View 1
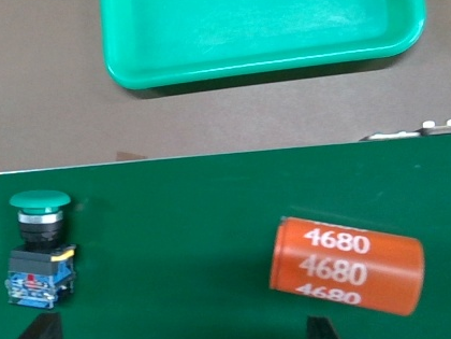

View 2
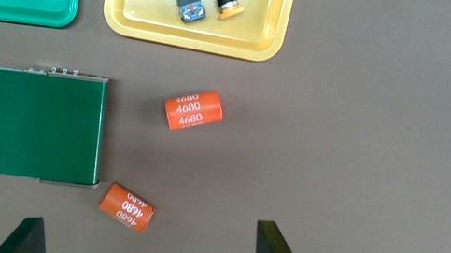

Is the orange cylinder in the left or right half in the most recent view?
left
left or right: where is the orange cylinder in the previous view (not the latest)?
right
